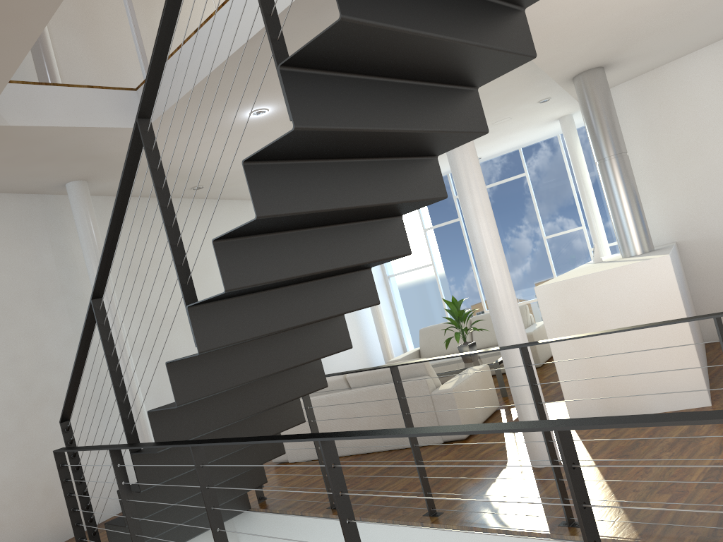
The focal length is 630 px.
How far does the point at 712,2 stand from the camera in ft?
12.1

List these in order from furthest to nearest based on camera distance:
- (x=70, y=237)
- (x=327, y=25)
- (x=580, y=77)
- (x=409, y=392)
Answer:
(x=70, y=237) → (x=580, y=77) → (x=409, y=392) → (x=327, y=25)

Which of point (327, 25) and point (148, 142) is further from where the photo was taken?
point (327, 25)

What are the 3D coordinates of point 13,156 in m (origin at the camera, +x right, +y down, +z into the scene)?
(-2.08, -0.78, 3.74)

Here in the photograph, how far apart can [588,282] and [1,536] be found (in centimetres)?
383

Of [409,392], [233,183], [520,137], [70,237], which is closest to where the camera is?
[409,392]

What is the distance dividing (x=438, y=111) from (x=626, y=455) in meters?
1.92

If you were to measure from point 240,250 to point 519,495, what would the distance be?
1731mm

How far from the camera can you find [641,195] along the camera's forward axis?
16.9 feet

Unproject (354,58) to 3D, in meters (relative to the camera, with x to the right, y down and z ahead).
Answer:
(-0.02, -0.61, 1.68)

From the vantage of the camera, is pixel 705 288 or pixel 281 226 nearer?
pixel 281 226

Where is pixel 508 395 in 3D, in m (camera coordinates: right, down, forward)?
(1.18, 0.86, 5.00)

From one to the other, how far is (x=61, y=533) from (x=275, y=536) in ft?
5.19

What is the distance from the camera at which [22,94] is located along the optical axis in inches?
133

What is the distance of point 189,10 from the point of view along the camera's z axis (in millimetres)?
3480

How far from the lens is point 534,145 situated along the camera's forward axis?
7969 millimetres

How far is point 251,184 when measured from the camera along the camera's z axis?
1.77 metres

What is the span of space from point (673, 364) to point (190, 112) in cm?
314

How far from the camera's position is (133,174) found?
229 centimetres

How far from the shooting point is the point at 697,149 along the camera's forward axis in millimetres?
4796

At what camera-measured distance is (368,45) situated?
161 cm

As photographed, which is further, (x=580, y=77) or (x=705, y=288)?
(x=705, y=288)

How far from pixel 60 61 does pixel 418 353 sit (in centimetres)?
445
